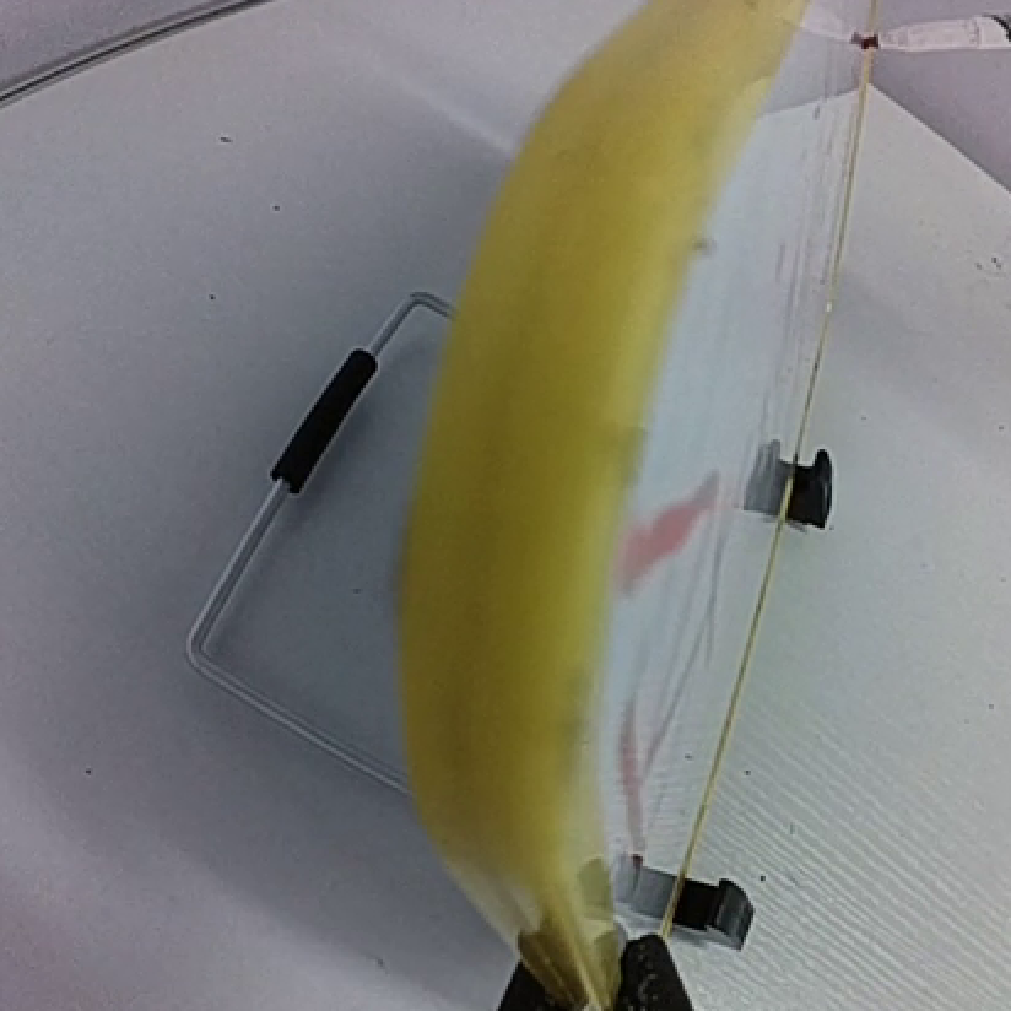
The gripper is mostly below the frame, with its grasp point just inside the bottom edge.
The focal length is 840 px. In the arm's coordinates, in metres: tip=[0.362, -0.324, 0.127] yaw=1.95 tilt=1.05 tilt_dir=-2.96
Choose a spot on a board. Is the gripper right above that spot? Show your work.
Board: at (631, 666)
Spot straight below the gripper: (447, 986)
Error right in the picture ≈ 0.047 m
Error up in the picture ≈ 0.094 m
Picture right, in the arm's axes = (cos(yaw), sin(yaw)) = (cos(1.95), sin(1.95)) = (-0.370, 0.929)
Picture up, in the arm's axes = (-sin(yaw), cos(yaw)) = (-0.929, -0.370)
Move = error right × picture right + error up × picture up = 0.047 × (-0.370, 0.929) + 0.094 × (-0.929, -0.370) = (-0.105, 0.009) m
Goal = tip + move = (0.362, -0.324) + (-0.105, 0.009) = (0.257, -0.315) m
Distance to move = √((-0.105)² + 0.009²) = 0.105 m
Lined up (within 0.02 m)? 0.105 ≥ 0.02, so no
